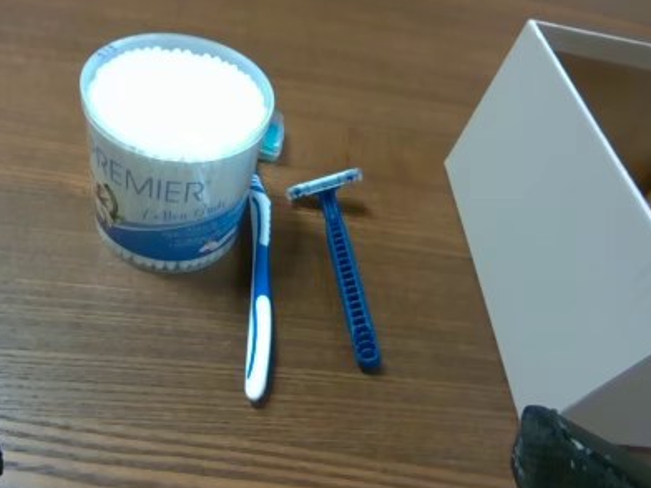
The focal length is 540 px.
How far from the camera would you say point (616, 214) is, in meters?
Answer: That's 0.215 m.
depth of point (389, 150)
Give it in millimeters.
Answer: It's roughly 362 mm from the lens.
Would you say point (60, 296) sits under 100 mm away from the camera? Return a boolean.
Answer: False
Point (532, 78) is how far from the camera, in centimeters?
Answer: That's 27.8 cm.
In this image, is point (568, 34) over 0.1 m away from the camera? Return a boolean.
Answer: True
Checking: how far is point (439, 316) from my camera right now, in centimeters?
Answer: Maybe 28.4 cm.
